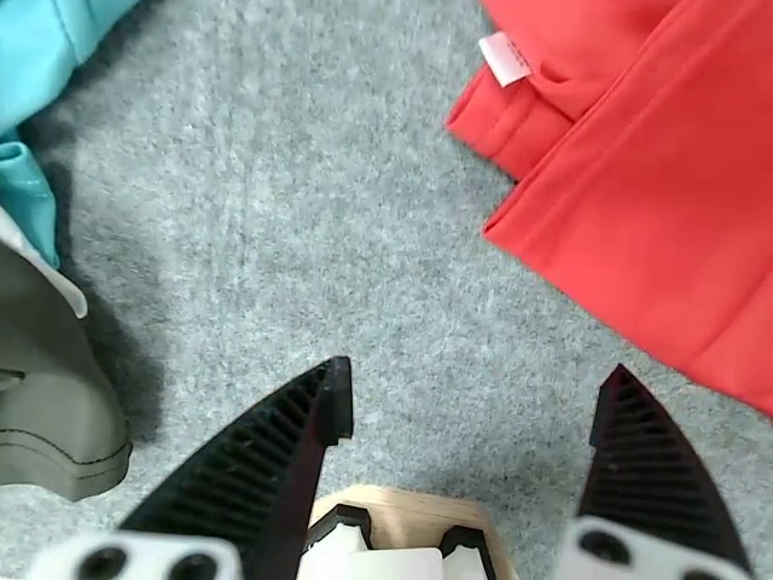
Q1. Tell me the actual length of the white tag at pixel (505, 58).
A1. 16 millimetres

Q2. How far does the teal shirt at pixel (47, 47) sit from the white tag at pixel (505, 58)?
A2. 130 millimetres

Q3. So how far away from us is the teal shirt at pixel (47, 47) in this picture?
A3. 151 millimetres

